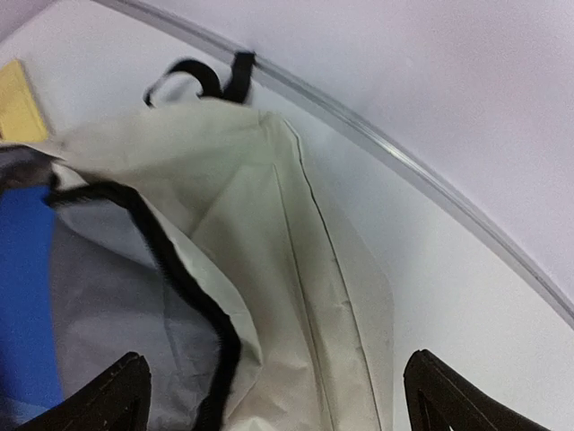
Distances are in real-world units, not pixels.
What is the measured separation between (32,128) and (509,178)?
53.9 centimetres

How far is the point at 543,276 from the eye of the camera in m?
0.31

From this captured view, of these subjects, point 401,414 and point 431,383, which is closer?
point 431,383

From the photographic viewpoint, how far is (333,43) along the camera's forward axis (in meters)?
0.29

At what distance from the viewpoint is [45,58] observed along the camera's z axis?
1.052 ft

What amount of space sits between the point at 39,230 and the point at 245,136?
0.710 feet

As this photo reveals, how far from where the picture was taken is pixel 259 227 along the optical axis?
0.845ft

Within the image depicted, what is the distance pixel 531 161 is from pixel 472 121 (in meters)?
0.08

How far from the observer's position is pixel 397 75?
27.9 centimetres

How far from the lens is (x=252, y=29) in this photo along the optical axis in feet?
1.12

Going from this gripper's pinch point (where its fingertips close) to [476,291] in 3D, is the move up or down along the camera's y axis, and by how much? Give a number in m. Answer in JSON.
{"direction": "down", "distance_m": 0.030}

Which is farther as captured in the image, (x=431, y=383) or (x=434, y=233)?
(x=434, y=233)

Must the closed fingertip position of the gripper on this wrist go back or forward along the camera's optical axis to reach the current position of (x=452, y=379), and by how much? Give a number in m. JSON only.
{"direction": "back", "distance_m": 0.025}

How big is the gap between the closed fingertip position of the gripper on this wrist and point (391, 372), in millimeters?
200

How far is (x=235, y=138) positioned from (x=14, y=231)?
0.782 ft

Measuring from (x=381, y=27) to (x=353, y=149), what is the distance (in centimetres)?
13.3

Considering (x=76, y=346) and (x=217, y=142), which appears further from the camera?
(x=217, y=142)

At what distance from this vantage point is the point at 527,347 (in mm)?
265

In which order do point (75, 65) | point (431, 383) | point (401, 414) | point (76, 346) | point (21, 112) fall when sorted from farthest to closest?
point (75, 65) > point (21, 112) > point (401, 414) > point (76, 346) > point (431, 383)

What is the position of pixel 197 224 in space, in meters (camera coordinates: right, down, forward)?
(-0.068, 0.007, 0.250)

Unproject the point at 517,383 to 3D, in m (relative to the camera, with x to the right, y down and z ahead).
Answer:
(0.274, 0.194, 0.248)

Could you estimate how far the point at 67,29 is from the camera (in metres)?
0.35

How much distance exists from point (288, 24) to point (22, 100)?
34.4 centimetres

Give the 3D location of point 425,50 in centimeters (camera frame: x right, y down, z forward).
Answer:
(13.4, -15.3, 23.6)

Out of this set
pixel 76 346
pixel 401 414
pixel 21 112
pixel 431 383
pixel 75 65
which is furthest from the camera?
pixel 75 65

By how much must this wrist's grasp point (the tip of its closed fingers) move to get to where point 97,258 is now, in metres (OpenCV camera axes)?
(-0.152, -0.017, 0.128)

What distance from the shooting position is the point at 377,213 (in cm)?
29.9
